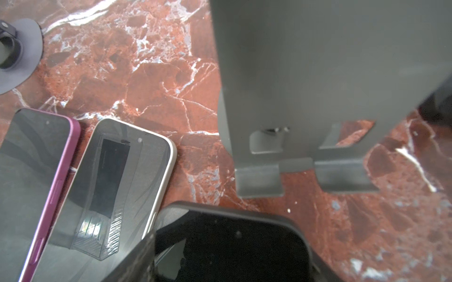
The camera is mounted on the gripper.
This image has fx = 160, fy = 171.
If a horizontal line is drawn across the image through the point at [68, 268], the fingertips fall above it.
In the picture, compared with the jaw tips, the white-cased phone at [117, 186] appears higher.
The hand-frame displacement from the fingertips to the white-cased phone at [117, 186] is 7.2 cm to the left, 1.0 cm up and 2.7 cm forward.
